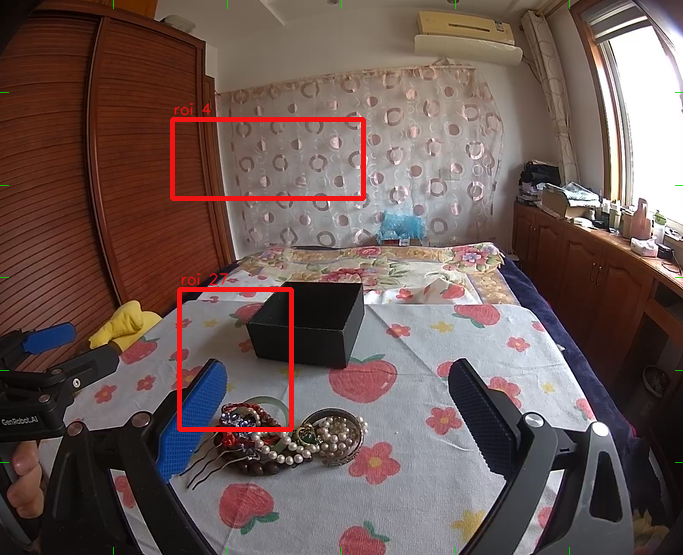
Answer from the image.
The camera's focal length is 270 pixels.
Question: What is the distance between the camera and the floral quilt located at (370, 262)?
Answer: 140.1 centimeters

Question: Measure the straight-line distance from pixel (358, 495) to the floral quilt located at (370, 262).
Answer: 126.7 centimeters

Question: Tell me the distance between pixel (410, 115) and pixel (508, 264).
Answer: 135.4 centimeters

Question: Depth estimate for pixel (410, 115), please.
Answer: 179.4 centimeters

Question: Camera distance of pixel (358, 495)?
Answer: 16.7 centimeters

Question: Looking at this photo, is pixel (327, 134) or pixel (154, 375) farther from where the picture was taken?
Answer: Pixel (327, 134)

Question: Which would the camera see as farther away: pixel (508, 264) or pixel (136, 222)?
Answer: Pixel (508, 264)

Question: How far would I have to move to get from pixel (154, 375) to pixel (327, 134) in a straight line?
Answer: 208.5 centimeters

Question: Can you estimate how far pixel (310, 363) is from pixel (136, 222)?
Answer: 96.5 centimeters

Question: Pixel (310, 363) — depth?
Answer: 32.5 centimeters

